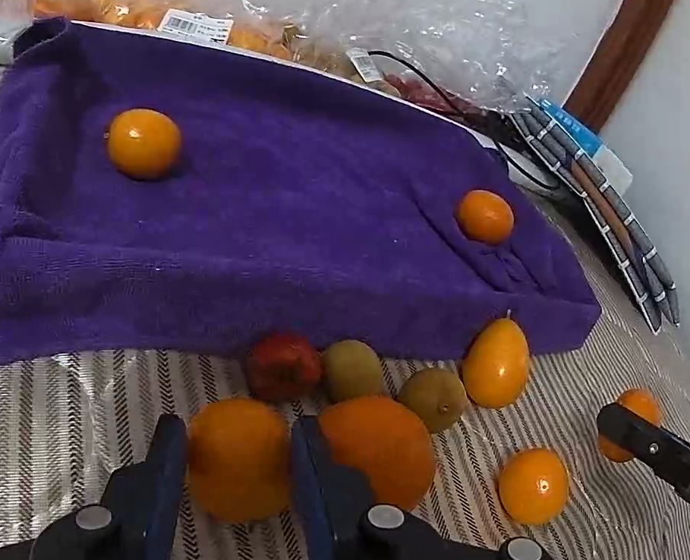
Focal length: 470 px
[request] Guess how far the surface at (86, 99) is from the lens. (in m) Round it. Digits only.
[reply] 0.22
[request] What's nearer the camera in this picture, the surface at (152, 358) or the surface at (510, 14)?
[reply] surface at (152, 358)
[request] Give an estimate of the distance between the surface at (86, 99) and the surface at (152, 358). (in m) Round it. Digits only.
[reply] 0.17
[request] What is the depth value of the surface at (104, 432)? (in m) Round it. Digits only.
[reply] 0.12
